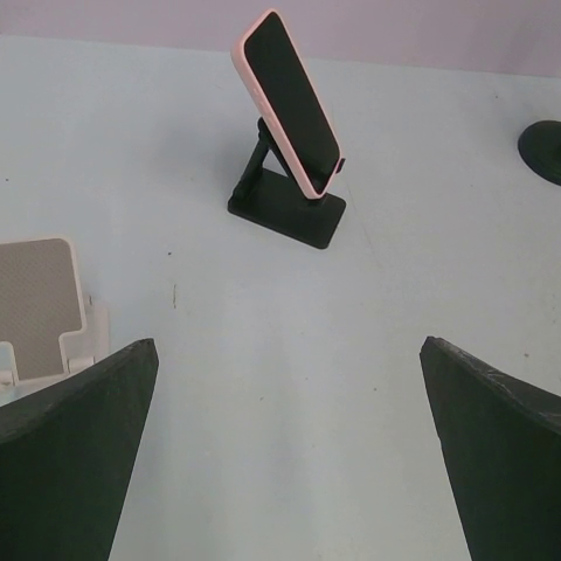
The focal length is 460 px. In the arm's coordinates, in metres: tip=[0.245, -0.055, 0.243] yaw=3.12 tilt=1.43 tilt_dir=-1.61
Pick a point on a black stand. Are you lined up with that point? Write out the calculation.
Black stand: at (288, 213)
Where the gripper would land, going straight down: (254, 467)
Offset right in the image: about 0.025 m
Offset up in the image: about 0.251 m
Image right, in the arm's axes = (cos(yaw), sin(yaw)) = (cos(3.12), sin(3.12)) = (-1.000, 0.022)
Image up, in the arm's axes = (-sin(yaw), cos(yaw)) = (-0.022, -1.000)
Move = offset right * image right + offset up * image up = 0.025 * (-1.000, 0.022) + 0.251 * (-0.022, -1.000) = (-0.031, -0.250) m
Target = tip + move = (0.245, -0.055) + (-0.031, -0.250) = (0.214, -0.305) m
Distance to move = sqrt((-0.031)^2 + (-0.250)^2) = 0.252 m
Lined up (within 0.02 m)? 0.252 >= 0.02, so no
